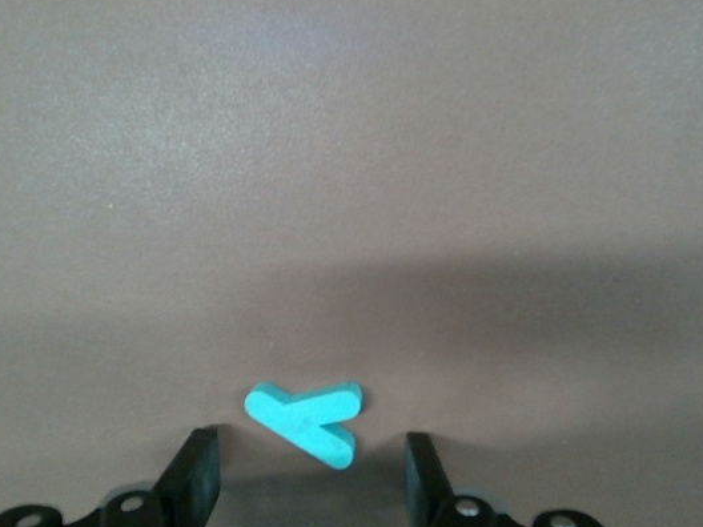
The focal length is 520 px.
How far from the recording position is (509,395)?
149 mm

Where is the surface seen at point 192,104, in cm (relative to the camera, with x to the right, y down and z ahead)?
(-4.5, -4.5, 14.7)

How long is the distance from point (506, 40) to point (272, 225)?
82 millimetres

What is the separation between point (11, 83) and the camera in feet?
0.492

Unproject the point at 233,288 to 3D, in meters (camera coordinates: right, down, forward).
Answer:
(-0.035, 0.007, 0.151)

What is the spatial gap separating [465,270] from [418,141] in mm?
38

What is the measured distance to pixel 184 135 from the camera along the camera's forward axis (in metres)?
0.148

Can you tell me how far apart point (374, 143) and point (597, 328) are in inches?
3.21

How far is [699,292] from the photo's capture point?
14.2 cm

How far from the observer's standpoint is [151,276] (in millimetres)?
153

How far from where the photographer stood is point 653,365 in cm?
14.5

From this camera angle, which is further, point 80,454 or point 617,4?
point 80,454

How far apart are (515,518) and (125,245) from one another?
143 millimetres

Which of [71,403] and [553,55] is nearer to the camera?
[553,55]

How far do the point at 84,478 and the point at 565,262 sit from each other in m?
0.162

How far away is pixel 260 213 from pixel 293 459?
2.96 inches

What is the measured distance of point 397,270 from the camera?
0.484 feet

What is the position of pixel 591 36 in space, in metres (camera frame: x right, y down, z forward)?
(0.064, -0.060, 0.137)

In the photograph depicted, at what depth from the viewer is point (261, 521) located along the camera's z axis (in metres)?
0.159

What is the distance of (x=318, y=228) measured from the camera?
148mm

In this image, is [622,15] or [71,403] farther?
[71,403]
